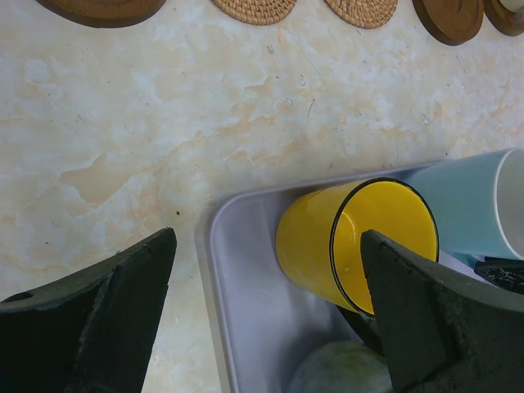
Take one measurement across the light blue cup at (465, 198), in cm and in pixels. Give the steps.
Real span ≈ 7.6 cm
Edge pixels: (465, 158), (465, 253)
Span in the image = 253 − 158 = 95 px
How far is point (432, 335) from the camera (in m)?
0.084
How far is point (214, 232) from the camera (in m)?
0.238
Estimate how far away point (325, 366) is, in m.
0.217
